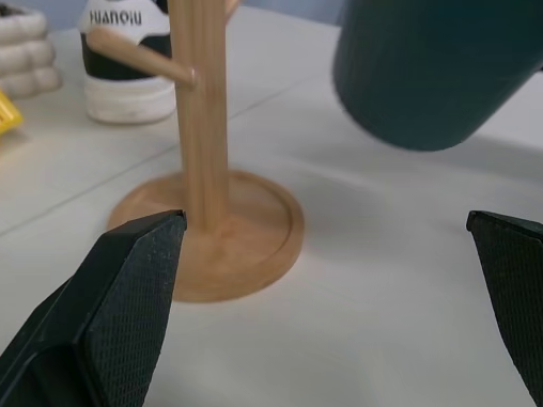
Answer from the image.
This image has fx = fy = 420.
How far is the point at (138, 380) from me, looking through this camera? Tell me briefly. The range from the camera to the point at (138, 380) is 7.2 cm.
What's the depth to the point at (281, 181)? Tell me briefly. The point at (281, 181) sits 33.7 cm from the camera.
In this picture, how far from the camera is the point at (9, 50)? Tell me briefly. The estimated depth of the point at (9, 50) from the camera is 41.9 cm.
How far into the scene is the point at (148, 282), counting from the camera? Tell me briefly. The distance between the lens and the point at (148, 282) is 7.8 cm.
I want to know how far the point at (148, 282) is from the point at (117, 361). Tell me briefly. Measured point to point, the point at (148, 282) and the point at (117, 361) are 1.6 cm apart.
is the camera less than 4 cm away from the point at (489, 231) no
